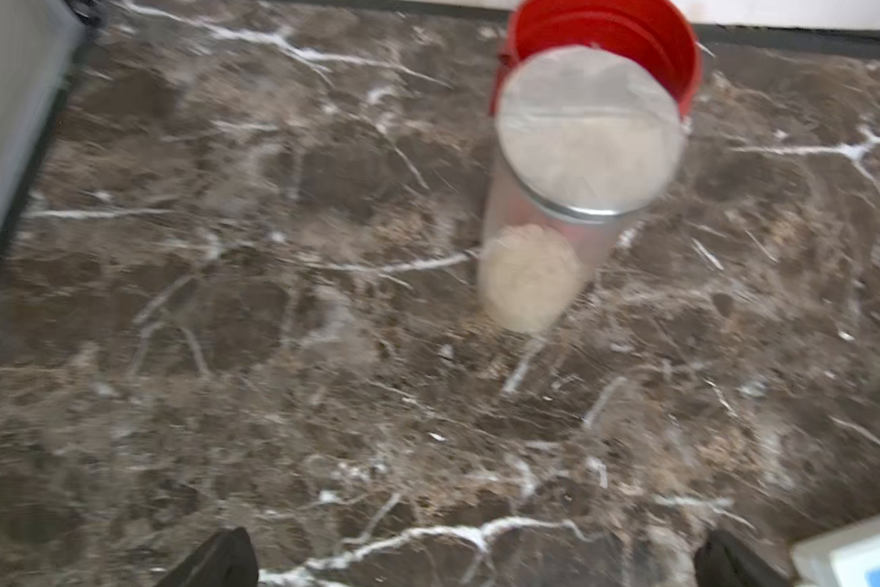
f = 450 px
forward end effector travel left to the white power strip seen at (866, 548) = 97mm
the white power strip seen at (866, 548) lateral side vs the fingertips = Right
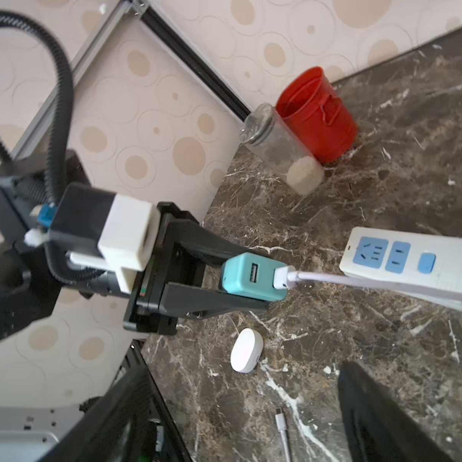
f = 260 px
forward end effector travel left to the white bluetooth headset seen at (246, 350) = 206mm
